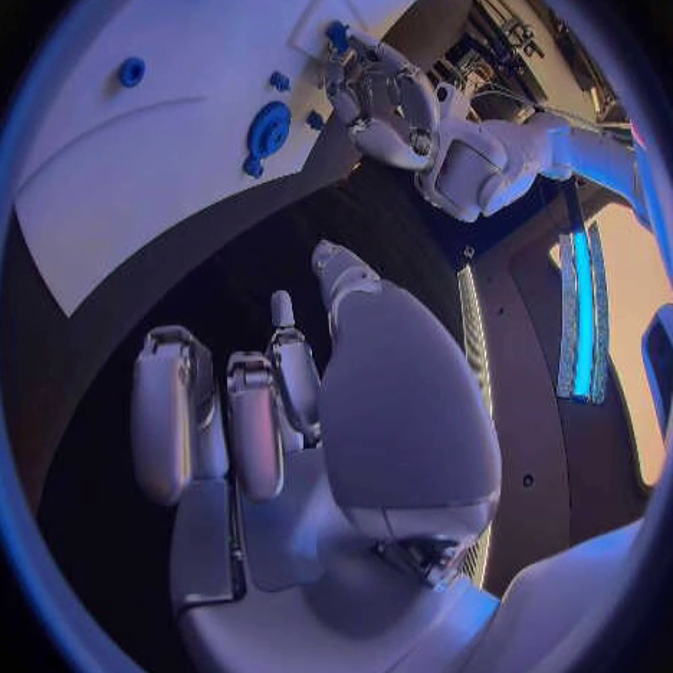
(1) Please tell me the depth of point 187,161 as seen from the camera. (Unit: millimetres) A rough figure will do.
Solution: 112 mm
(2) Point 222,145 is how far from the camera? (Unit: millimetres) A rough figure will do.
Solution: 134 mm
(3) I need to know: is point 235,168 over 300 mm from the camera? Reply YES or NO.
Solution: NO
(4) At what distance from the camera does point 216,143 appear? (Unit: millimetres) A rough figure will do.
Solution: 125 mm
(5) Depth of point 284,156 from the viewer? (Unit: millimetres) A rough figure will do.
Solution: 241 mm
